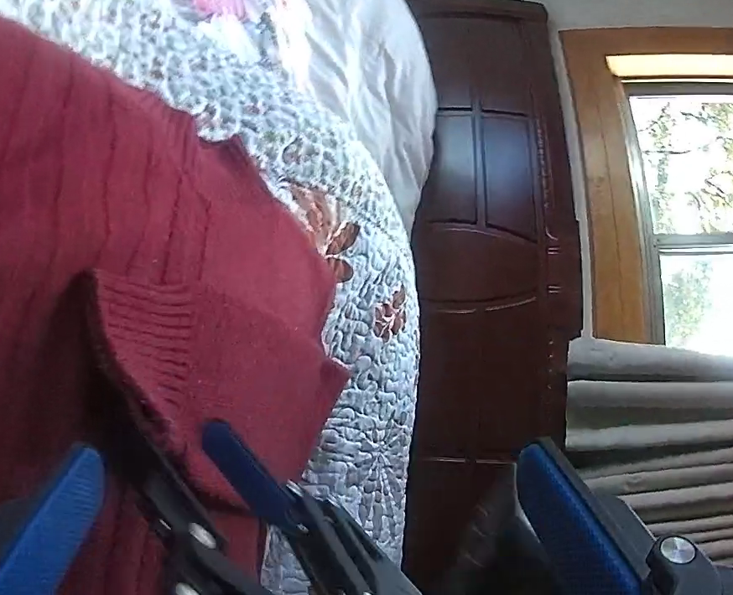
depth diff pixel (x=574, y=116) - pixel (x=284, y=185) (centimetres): 91.7
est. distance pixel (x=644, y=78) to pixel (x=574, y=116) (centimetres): 37.3
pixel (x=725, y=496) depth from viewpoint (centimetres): 83.2
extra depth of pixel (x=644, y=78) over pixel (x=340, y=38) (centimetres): 50.3
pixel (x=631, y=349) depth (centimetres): 99.3
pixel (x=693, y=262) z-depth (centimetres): 123.5
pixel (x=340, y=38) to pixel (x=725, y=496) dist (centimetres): 123.0
